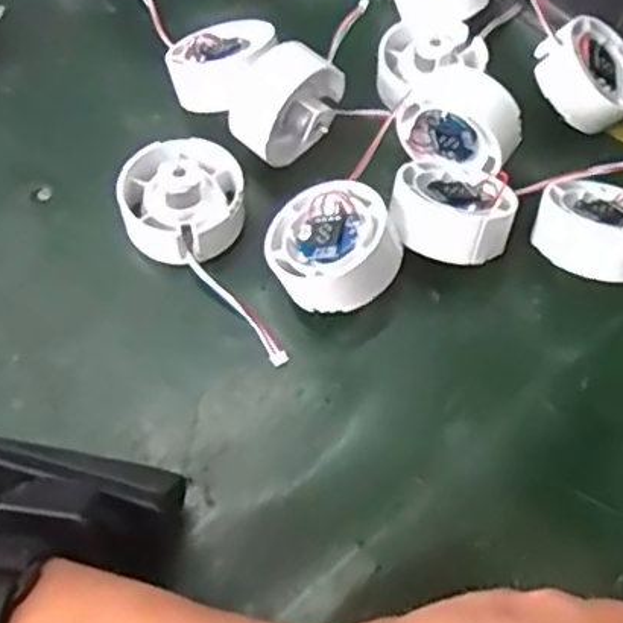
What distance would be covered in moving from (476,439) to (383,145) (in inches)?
5.66

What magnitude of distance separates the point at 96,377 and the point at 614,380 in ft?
0.711

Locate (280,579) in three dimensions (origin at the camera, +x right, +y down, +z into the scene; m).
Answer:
(-0.011, 0.098, 0.320)

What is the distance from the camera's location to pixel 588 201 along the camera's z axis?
382 mm

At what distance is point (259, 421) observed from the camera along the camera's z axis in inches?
13.81

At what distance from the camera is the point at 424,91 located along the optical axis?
38.7 cm

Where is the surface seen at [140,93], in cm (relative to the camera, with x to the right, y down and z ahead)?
(-8.6, -10.9, 41.9)

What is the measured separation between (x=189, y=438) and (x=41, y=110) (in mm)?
191

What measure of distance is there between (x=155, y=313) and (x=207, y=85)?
0.111 metres

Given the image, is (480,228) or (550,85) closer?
(480,228)

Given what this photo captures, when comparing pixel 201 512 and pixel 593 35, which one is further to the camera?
pixel 593 35

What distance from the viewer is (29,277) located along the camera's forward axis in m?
0.380

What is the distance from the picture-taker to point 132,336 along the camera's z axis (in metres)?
0.371

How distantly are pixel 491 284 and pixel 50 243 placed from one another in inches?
7.95

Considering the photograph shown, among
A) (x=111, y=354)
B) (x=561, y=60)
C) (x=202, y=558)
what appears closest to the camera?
(x=202, y=558)

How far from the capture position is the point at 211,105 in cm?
39.8

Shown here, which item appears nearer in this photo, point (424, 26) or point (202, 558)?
point (202, 558)

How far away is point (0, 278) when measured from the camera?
37.8 cm

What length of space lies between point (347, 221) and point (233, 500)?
4.83 inches

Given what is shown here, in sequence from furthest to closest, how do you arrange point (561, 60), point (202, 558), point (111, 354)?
point (561, 60), point (111, 354), point (202, 558)

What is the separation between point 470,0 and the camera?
43.0 centimetres

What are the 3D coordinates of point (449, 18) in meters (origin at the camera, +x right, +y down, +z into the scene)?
(0.071, -0.151, 0.428)

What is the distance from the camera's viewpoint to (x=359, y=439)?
34.5 centimetres
